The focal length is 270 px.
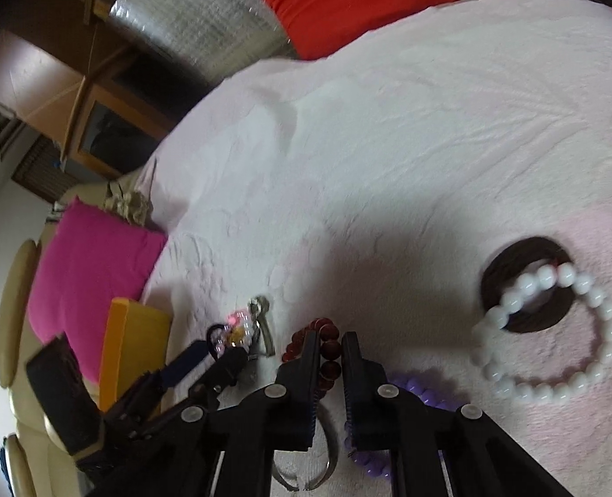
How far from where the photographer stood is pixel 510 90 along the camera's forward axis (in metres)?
0.13

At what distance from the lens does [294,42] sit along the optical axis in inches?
19.51

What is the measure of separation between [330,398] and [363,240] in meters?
0.10

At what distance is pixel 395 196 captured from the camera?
0.515 ft

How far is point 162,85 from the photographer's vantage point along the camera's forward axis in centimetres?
71.0

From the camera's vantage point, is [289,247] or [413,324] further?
[289,247]

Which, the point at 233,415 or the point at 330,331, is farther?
the point at 330,331

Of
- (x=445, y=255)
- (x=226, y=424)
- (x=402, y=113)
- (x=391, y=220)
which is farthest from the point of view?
(x=402, y=113)

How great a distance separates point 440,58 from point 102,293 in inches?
25.31

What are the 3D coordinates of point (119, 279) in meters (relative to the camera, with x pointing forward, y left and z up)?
(0.441, 0.371, -0.053)

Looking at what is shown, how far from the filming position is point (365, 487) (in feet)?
0.31

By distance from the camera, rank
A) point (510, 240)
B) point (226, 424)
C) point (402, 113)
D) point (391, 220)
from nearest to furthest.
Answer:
1. point (226, 424)
2. point (510, 240)
3. point (391, 220)
4. point (402, 113)

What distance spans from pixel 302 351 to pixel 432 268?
7.5 centimetres

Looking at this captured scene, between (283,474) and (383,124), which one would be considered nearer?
(283,474)

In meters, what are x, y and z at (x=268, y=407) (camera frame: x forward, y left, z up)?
(0.067, 0.012, -0.045)

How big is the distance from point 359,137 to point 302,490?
0.26 meters

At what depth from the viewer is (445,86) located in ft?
0.57

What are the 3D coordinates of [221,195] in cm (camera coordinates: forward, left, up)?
(36.7, 12.0, 7.6)

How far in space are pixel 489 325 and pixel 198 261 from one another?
300mm

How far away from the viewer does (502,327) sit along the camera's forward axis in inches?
3.47

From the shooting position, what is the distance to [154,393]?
0.18 m

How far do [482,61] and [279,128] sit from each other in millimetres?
243

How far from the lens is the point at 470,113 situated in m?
0.14
